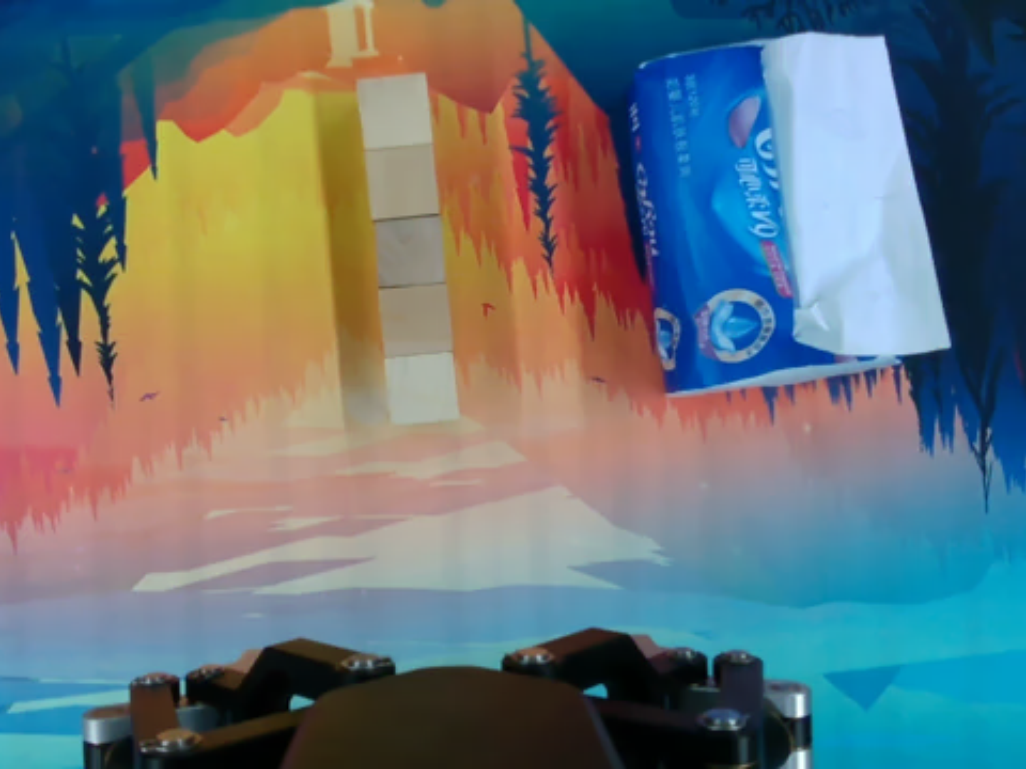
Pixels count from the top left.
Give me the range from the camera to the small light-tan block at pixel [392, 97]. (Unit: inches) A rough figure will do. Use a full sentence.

The depth of the small light-tan block at pixel [392, 97] is 16 in.

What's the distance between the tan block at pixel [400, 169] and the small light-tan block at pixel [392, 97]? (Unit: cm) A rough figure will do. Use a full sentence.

The real-world distance between the tan block at pixel [400, 169] and the small light-tan block at pixel [392, 97] is approximately 3 cm.

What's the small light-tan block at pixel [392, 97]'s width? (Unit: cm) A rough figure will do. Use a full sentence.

In reality, the small light-tan block at pixel [392, 97] is 3 cm wide.

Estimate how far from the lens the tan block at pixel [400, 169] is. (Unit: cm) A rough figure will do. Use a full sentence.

From where the picture was taken, the tan block at pixel [400, 169] is about 41 cm away.

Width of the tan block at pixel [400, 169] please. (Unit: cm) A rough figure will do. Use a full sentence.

The real-world width of the tan block at pixel [400, 169] is close to 3 cm.

